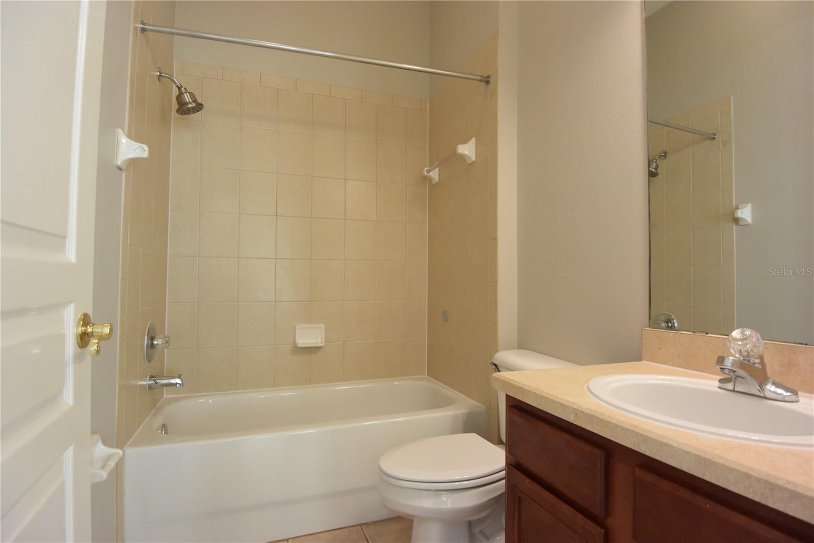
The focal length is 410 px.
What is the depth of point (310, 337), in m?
2.353
